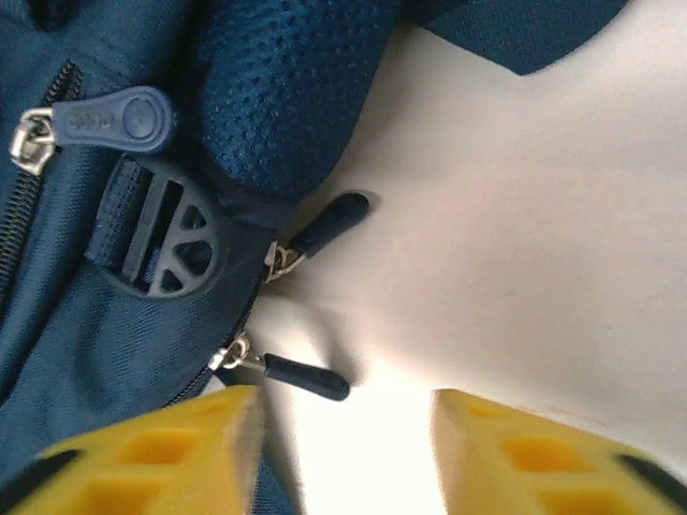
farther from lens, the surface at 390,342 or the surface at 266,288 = the surface at 266,288
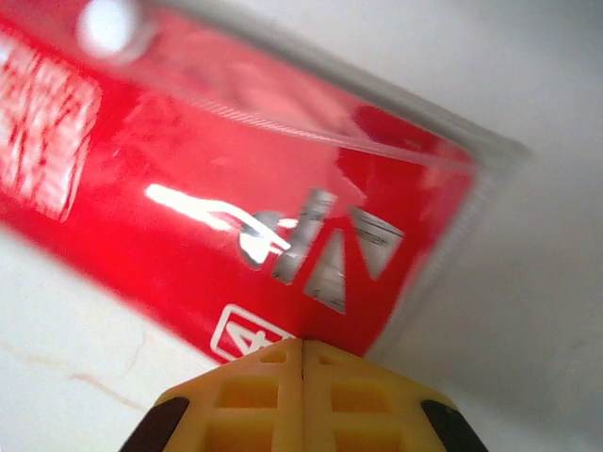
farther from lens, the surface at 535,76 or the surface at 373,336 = the surface at 373,336
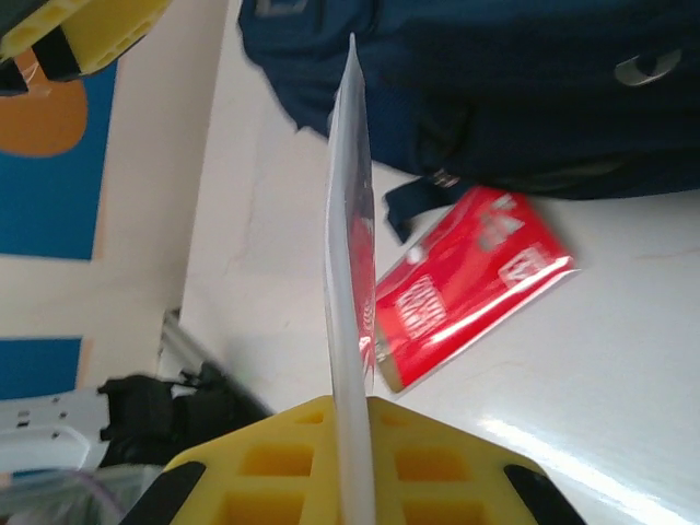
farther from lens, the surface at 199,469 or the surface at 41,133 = the surface at 41,133
